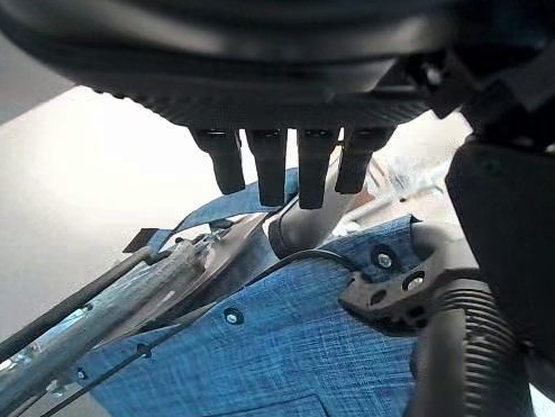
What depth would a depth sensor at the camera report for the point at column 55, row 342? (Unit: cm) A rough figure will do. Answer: Estimated at 22 centimeters.
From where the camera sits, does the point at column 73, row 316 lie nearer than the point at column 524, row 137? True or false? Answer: false
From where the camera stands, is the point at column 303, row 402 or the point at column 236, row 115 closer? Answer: The point at column 236, row 115 is nearer the lens.
